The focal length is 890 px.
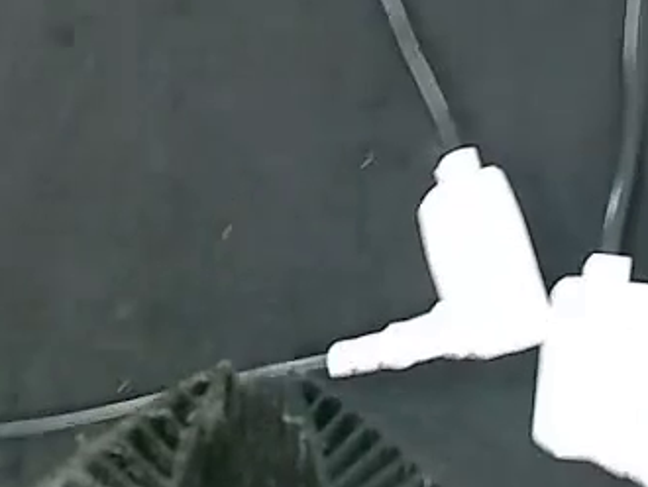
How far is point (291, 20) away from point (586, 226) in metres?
0.107

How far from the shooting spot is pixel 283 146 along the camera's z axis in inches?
10.50

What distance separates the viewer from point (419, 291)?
0.874 feet

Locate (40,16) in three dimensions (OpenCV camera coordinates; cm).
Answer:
(-8.4, -6.7, 26.5)

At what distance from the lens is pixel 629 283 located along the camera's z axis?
0.243m

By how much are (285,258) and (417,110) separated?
59 millimetres

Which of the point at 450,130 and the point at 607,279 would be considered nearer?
the point at 607,279

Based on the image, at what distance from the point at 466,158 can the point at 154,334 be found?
105mm

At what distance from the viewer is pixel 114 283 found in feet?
0.870

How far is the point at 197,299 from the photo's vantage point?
0.266 m

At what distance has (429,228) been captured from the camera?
0.837ft

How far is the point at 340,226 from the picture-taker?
266 mm

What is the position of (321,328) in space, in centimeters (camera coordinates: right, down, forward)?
(-0.1, 2.6, 26.6)

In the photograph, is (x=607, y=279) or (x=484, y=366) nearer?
(x=607, y=279)

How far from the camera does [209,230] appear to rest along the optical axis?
26.6 cm

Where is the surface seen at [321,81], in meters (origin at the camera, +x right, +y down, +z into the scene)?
(-0.001, -0.048, 0.267)

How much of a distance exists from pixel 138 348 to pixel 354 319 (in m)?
0.065

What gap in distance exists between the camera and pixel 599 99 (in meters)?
0.268

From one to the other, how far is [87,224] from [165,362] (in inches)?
1.86

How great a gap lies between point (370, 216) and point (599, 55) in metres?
0.083
